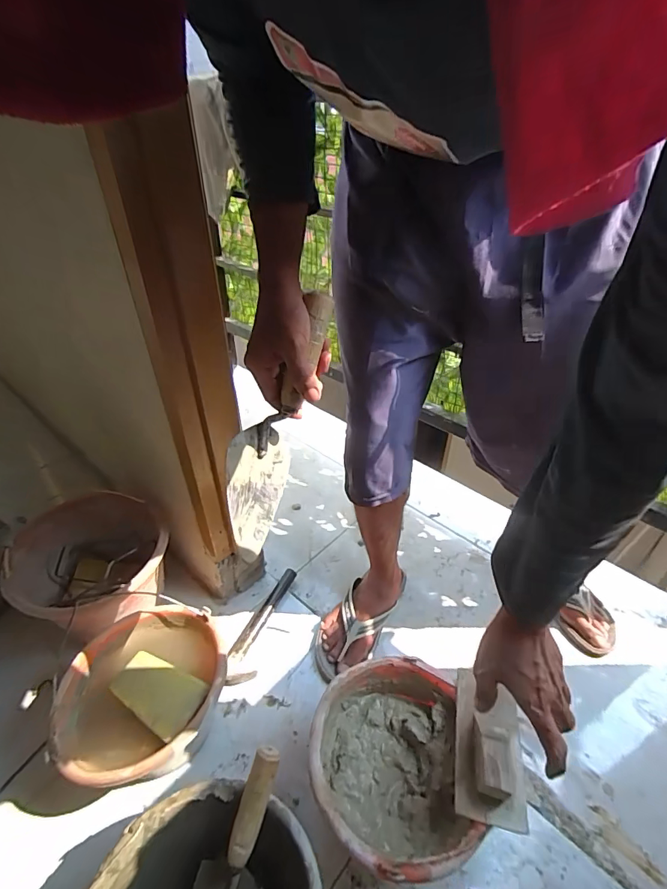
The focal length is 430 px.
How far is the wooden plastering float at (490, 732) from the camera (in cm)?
55.6
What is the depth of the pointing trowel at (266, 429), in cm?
49.4
